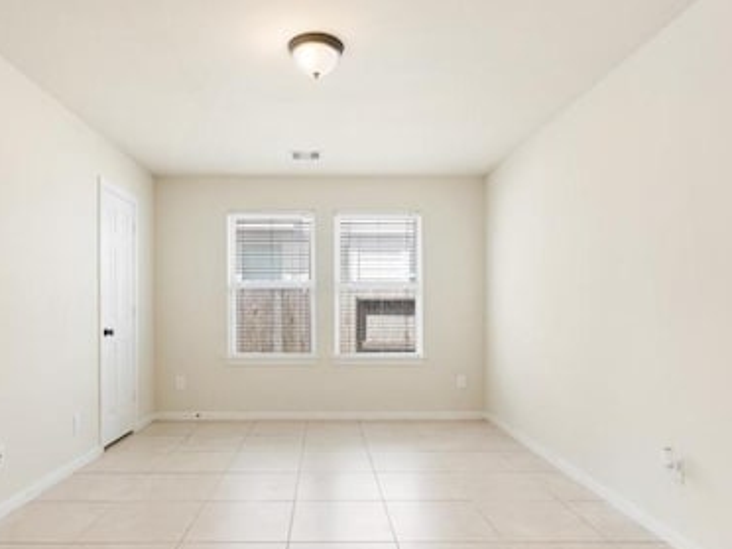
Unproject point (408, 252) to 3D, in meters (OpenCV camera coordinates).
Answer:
(0.40, -0.19, 5.59)

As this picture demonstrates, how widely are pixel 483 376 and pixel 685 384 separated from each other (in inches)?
120

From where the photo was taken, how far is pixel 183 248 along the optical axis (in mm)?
5276

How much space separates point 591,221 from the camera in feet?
11.1

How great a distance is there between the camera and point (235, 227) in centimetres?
543

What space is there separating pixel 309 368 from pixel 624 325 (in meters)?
3.09

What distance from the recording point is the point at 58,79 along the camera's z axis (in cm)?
308

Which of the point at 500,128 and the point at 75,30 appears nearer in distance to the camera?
the point at 75,30

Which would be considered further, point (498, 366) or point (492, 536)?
point (498, 366)

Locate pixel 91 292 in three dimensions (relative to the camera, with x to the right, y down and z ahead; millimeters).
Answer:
(-1941, 131, 3780)

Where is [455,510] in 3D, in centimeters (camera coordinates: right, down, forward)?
(46, 125, 288)

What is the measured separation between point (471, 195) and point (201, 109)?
113 inches

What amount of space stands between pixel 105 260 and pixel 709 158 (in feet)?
12.2

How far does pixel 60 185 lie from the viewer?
339 centimetres

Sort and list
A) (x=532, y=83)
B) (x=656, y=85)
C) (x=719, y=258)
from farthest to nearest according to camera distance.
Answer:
(x=532, y=83)
(x=656, y=85)
(x=719, y=258)

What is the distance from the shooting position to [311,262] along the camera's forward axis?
215 inches

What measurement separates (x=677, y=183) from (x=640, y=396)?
1014 mm

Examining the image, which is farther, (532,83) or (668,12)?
(532,83)

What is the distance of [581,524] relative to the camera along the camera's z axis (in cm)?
272

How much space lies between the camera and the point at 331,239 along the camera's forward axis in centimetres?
544

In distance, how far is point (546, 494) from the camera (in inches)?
125

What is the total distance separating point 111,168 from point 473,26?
9.53 feet

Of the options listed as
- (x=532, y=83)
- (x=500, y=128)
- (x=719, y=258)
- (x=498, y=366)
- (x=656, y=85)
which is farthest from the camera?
(x=498, y=366)
